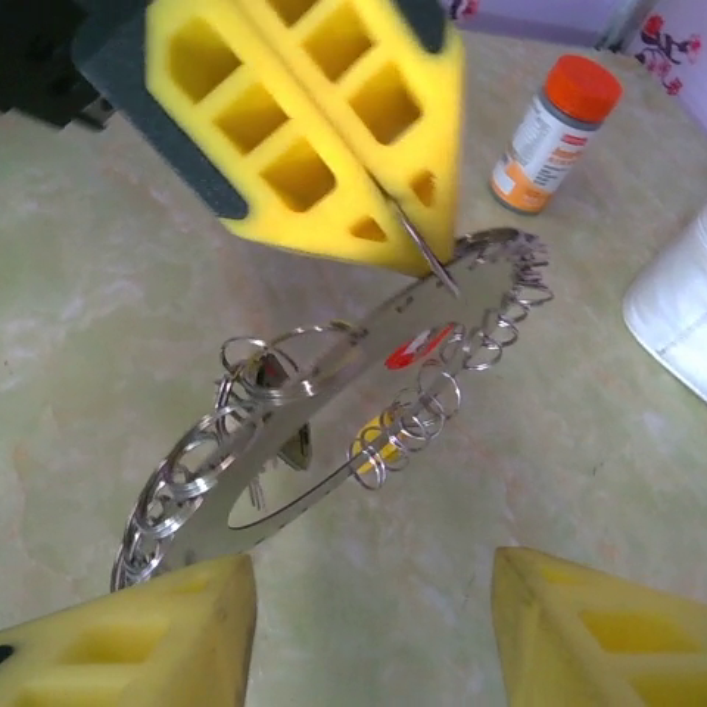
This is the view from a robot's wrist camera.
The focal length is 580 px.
Edge to edge, the pill bottle spans 4.8 centimeters.
The depth of the pill bottle is 38.3 centimeters.
